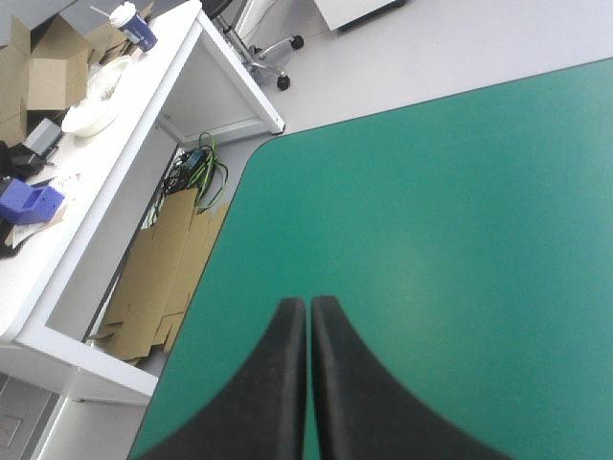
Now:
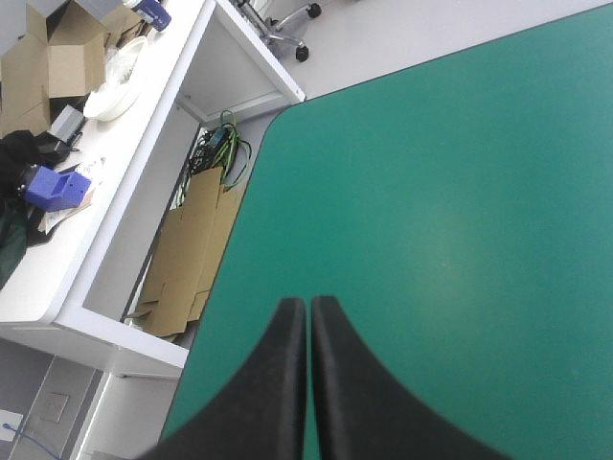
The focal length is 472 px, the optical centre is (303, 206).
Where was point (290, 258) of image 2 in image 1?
[268, 282]
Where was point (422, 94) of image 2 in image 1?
[400, 133]
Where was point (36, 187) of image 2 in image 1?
[7, 199]
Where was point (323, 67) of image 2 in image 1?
[303, 97]
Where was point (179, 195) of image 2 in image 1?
[151, 214]
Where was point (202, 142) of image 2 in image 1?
[179, 162]
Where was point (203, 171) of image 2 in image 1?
[178, 191]
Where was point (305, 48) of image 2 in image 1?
[286, 78]
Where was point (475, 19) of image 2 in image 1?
[450, 63]
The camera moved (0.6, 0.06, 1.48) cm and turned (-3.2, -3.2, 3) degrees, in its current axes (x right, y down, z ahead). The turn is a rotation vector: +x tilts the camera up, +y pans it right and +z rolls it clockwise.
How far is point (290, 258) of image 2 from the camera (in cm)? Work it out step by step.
In image 1: (268, 282)
Lens distortion: small
Without the rotation = (268, 282) rotated by (3.2, 3.2, -3) degrees = (298, 256)
Parallax in x = 298 - 290 = 8 px, too small to triangulate
Depth ~ 35.6 cm
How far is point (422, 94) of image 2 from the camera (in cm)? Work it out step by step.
In image 1: (400, 133)
Lens distortion: small
Without the rotation = (400, 133) rotated by (3.2, 3.2, -3) degrees = (424, 99)
Parallax in y = 99 - 94 = 5 px, too small to triangulate
Depth ~ 36.6 cm
